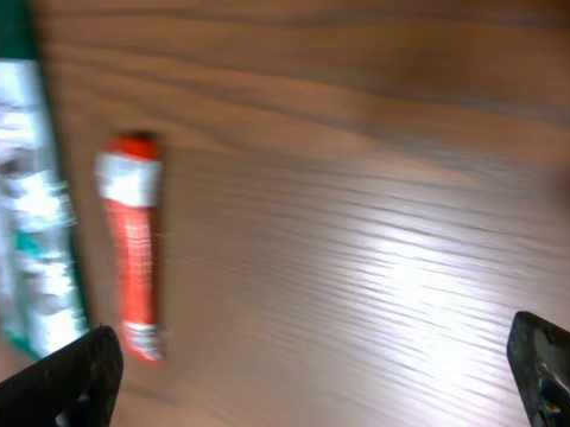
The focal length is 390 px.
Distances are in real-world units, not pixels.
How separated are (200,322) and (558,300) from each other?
7.05 inches

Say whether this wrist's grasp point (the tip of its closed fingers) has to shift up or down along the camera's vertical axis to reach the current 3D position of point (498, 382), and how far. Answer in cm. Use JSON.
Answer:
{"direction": "down", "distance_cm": 2.9}

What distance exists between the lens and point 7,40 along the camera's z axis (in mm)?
230

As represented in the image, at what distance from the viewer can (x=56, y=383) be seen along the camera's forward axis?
0.247 ft

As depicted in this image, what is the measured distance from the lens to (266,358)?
0.206 meters

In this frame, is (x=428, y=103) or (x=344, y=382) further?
(x=344, y=382)

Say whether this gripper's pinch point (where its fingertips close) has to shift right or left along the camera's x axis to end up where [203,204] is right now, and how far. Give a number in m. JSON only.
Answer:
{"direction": "left", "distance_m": 0.045}

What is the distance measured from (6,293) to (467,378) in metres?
0.374

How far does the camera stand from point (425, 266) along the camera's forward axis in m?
0.141

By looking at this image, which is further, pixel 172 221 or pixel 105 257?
pixel 105 257

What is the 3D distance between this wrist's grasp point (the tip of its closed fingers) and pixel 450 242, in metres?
0.070

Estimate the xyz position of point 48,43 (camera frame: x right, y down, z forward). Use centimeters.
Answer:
(-13.6, -9.8, 22.7)

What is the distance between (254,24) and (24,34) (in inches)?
6.11

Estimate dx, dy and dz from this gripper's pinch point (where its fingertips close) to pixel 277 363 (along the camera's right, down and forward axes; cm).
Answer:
(-0.9, 4.4, 10.8)

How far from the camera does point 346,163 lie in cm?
14.6

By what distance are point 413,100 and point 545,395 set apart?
3.58 inches

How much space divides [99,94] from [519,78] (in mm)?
203

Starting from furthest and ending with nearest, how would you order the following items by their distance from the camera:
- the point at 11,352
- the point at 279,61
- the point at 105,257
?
the point at 11,352, the point at 105,257, the point at 279,61

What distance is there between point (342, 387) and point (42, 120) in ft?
0.763

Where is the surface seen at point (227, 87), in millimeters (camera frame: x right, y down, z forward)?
(-24, -54, 166)

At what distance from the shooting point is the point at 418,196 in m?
0.135

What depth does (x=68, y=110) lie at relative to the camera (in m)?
0.236

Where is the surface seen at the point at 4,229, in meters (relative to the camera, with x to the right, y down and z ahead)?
(-0.215, 0.012, 0.305)

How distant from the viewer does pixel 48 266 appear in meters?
0.281

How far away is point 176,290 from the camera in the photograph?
0.758ft

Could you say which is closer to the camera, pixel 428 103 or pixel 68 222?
pixel 428 103

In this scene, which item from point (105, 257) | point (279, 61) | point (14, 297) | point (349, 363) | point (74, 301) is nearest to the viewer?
point (279, 61)
